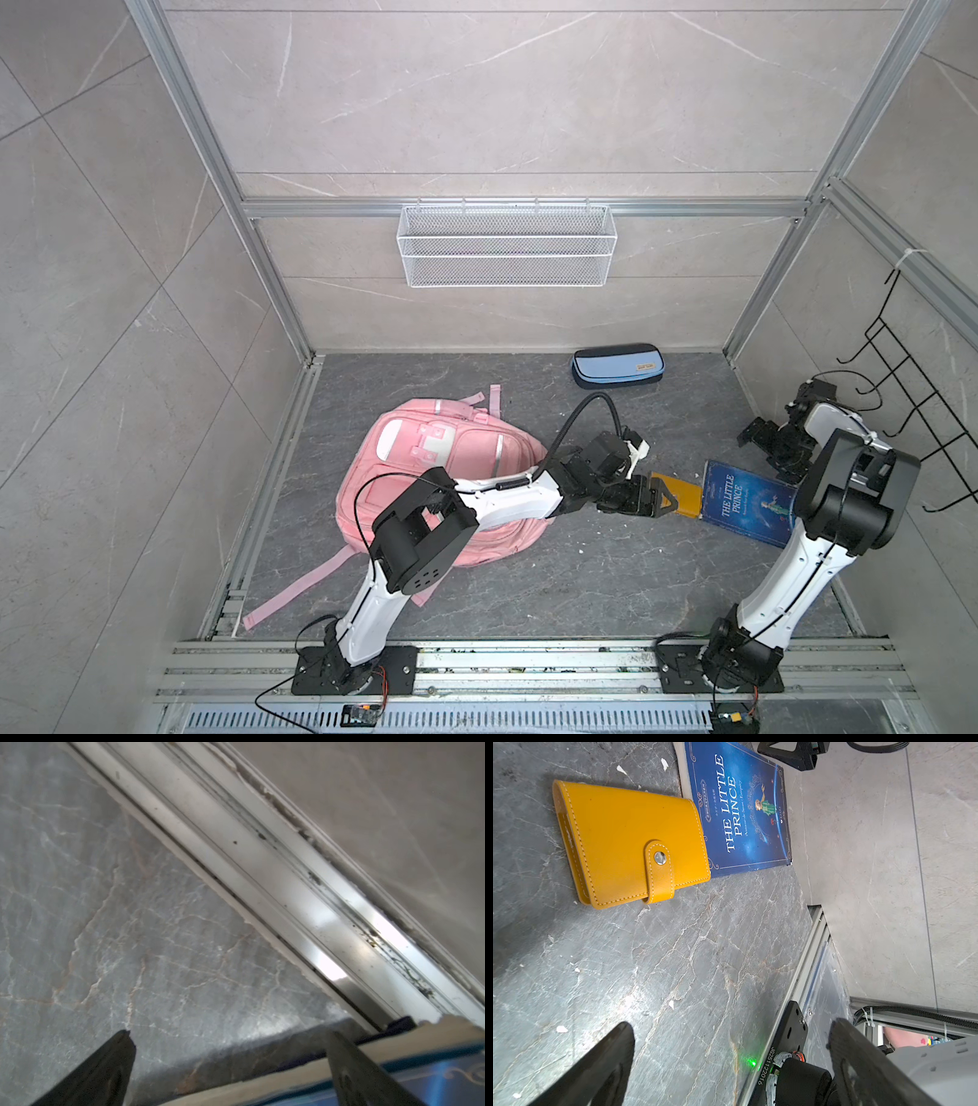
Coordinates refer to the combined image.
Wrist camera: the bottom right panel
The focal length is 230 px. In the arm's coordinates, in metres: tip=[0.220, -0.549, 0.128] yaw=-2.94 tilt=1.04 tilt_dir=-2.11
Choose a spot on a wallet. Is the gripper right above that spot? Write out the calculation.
Wallet: pixel (629, 841)
Going straight down, the gripper lands at: (612, 1006)
Offset right in the picture ~ -0.010 m, after correcting for the viewing angle (in raw pixels, the point is right of the landing spot)
Offset up in the picture ~ 0.108 m
Picture right, in the arm's axes = (cos(yaw), sin(yaw)) = (cos(-2.94), sin(-2.94)) = (-0.980, -0.200)
Picture up, in the arm's axes = (-sin(yaw), cos(yaw)) = (0.200, -0.980)
Move = offset right * picture right + offset up * picture up = -0.010 * (-0.980, -0.200) + 0.108 * (0.200, -0.980) = (0.031, -0.104) m
Target = tip + move = (0.220, -0.549) + (0.031, -0.104) = (0.251, -0.653) m
Length of the move = sqrt(0.031**2 + (-0.104)**2) = 0.109 m
Lined up (within 0.02 m)? 0.109 >= 0.02, so no
